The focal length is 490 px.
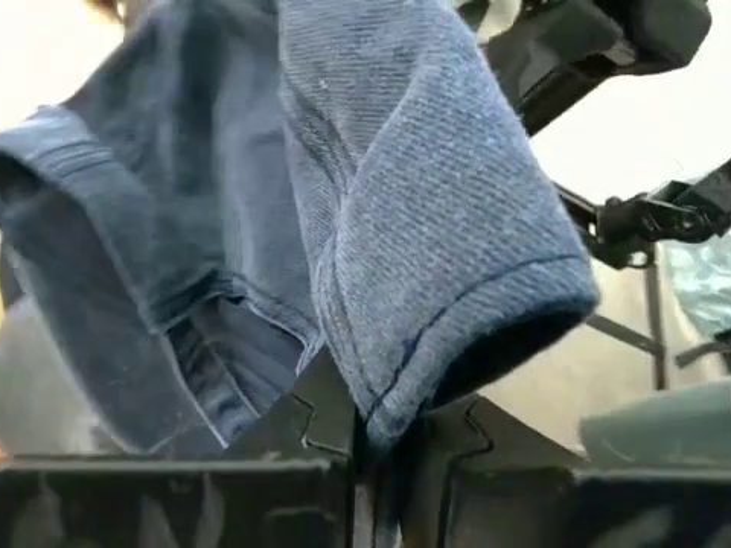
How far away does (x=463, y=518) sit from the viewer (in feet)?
0.184

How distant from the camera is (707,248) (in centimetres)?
227.0

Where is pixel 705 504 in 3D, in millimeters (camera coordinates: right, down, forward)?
(24, 16, 37)

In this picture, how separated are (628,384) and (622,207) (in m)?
1.597

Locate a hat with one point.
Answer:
[334,181]

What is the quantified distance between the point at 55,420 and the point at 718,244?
101.77 inches

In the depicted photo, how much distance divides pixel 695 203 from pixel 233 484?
0.670 metres

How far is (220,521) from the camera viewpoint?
0.034 m

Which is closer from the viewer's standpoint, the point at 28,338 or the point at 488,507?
the point at 488,507

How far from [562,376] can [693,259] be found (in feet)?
3.236

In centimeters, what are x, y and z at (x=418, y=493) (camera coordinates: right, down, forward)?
(0.7, 3.2, 7.2)

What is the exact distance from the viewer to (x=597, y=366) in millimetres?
1965

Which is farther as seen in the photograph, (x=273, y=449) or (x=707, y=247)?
(x=707, y=247)

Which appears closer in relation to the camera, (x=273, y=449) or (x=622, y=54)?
(x=273, y=449)

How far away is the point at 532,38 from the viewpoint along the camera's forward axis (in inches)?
9.34

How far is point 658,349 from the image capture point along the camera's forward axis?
7.172 ft

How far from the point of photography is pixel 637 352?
6.927 ft

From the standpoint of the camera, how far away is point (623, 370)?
6.663 feet
